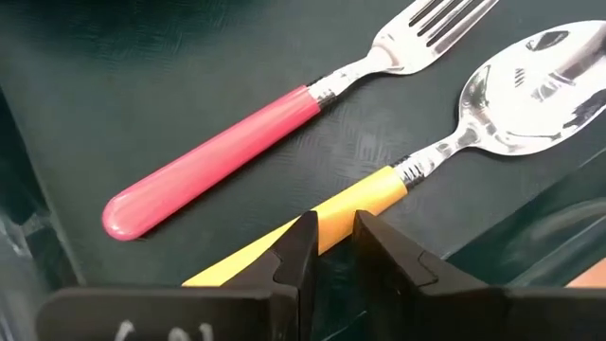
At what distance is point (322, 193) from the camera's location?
0.124 metres

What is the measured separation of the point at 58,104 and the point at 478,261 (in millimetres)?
193

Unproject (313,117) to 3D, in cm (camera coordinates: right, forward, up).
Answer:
(0.3, 13.1, 2.3)

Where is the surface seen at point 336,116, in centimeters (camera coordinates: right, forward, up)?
(1.3, 13.0, 2.4)

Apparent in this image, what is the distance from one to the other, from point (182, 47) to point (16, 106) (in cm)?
8.1

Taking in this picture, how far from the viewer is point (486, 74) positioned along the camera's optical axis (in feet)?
0.408

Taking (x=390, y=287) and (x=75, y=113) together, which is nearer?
(x=390, y=287)

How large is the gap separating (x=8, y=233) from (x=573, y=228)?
0.216m

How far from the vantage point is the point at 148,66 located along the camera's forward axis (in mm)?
141

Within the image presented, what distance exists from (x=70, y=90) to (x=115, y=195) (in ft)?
0.189

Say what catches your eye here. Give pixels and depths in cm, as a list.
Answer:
- fork (238, 142): 12.2 cm
- spoon (530, 76): 12.1 cm

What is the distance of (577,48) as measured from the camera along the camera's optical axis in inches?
4.74

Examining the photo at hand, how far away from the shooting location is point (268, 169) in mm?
127

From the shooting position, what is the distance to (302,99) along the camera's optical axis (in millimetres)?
123

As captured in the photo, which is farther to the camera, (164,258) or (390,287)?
(164,258)

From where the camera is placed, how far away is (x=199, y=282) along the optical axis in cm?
11.0

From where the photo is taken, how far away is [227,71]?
13.8 centimetres

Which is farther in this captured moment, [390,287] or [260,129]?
[260,129]
